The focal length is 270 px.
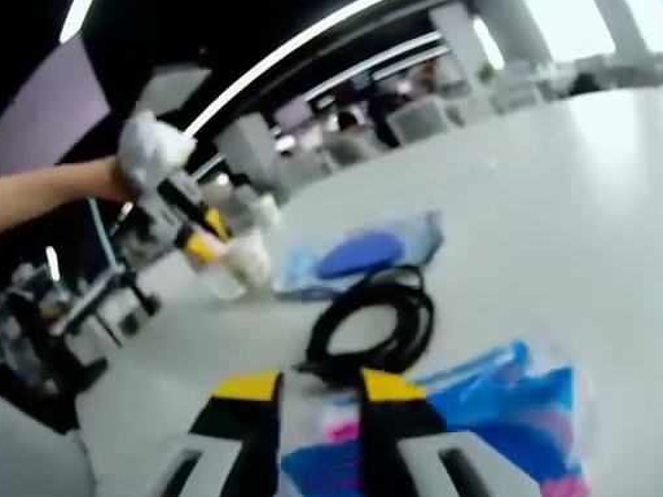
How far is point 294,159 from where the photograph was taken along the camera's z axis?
2957 mm

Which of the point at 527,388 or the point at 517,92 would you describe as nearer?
the point at 527,388

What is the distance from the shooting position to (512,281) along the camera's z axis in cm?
17.8

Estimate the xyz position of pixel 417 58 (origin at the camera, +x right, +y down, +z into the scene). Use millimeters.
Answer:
(1659, -3514, 4047)

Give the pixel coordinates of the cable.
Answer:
[373,317]

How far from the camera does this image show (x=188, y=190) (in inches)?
12.45

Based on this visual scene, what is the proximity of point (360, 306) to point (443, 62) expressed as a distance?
547.4 cm

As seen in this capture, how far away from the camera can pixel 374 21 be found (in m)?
3.687

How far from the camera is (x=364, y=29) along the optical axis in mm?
3784

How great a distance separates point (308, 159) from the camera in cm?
304.8

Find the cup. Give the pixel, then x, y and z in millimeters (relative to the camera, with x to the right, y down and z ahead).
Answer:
[244, 259], at (-116, 15, 354)

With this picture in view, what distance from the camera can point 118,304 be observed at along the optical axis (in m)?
1.383

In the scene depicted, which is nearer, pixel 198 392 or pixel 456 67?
pixel 198 392

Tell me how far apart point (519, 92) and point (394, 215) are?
3.005m

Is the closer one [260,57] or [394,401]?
[394,401]

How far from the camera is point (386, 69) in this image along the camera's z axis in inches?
166.47

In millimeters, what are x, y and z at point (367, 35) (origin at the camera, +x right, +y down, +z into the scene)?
(735, -3957, 3960)

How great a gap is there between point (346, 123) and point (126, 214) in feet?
13.985

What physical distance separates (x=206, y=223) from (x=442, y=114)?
214.8 cm

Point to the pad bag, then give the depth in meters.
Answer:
(360, 253), 0.319 meters
